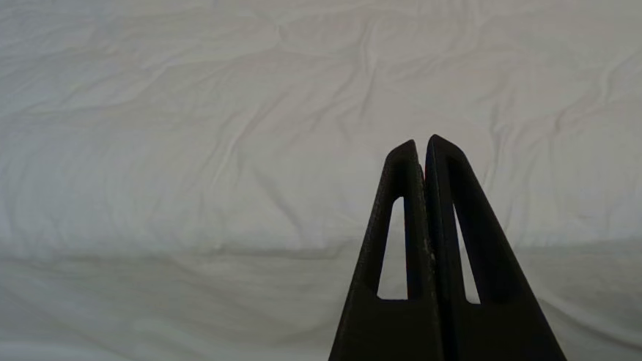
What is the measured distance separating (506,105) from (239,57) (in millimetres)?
370

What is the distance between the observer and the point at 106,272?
20.39 inches

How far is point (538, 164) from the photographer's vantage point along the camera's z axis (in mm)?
469

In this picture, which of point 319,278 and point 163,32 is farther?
point 163,32

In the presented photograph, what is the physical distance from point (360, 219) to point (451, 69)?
10.58 inches

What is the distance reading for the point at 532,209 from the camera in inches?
17.37

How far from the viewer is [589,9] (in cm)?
69.3

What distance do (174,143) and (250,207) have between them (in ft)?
0.437

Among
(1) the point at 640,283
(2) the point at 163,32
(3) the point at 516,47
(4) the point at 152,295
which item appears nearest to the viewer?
(1) the point at 640,283

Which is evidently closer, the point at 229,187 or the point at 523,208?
the point at 523,208

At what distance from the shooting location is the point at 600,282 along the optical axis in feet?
1.427

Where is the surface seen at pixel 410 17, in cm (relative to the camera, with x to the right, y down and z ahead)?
(14.0, -25.7, 72.4)

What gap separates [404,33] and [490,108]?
0.213 m

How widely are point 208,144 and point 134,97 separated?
0.492 ft

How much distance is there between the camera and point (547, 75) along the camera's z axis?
0.573 metres

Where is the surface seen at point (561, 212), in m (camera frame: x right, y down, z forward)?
(0.234, 0.031, 0.435)

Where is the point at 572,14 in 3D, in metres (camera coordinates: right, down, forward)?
(0.391, -0.260, 0.687)

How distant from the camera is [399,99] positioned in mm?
564

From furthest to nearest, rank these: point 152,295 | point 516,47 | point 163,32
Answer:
point 163,32 → point 516,47 → point 152,295

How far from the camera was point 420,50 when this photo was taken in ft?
2.123

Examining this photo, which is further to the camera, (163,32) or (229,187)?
(163,32)

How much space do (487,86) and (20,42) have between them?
0.692 m

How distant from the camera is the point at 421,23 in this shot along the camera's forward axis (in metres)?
0.705
